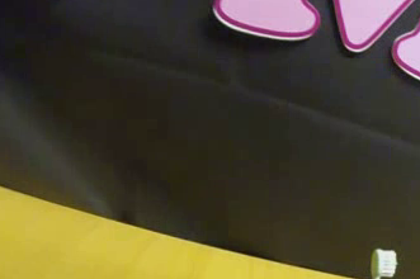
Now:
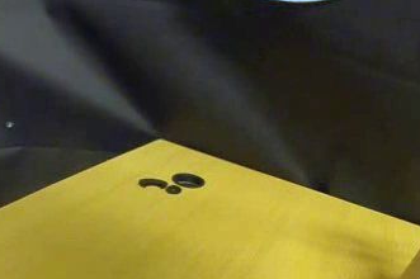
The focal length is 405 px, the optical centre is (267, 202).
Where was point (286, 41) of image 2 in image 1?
[51, 42]
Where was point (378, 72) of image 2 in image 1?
[154, 65]
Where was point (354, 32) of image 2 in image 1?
[122, 20]
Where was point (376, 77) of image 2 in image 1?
[152, 72]
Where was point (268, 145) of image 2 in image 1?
[51, 168]
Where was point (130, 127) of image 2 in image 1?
out of view
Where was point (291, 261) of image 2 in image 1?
out of view
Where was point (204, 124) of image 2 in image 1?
out of view
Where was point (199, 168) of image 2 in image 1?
out of view
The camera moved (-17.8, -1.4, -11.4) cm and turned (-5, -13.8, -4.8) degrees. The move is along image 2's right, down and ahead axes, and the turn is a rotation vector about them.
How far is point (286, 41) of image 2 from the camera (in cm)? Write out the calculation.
Same point in image 1: (51, 42)
Lens distortion: too large to triangulate
Estimated depth ≈ 58.3 cm
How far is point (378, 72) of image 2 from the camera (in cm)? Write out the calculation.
Same point in image 1: (154, 65)
Lens distortion: too large to triangulate
Estimated depth ≈ 57.4 cm
